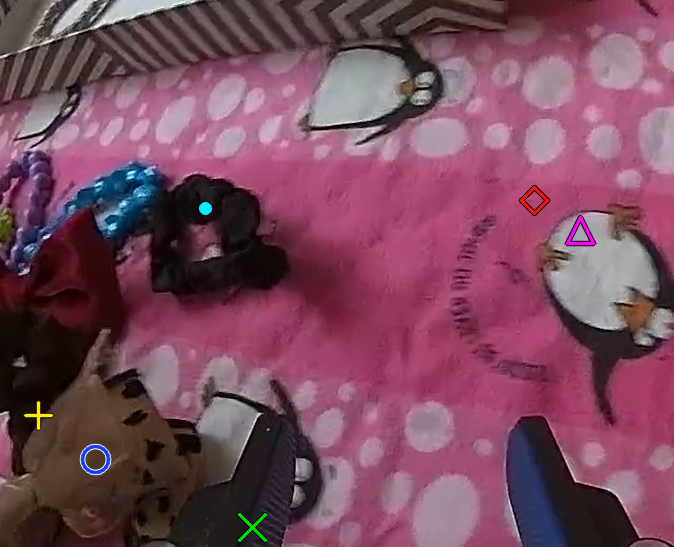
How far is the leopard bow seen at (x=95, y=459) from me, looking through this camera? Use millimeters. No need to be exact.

159mm

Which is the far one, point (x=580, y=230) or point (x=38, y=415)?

point (x=38, y=415)

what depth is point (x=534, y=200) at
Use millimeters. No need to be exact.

180mm

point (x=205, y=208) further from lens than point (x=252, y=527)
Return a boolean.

true

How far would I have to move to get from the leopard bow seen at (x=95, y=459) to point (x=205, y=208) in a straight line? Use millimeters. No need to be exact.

88mm

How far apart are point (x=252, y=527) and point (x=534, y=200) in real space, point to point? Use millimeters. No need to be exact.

131mm

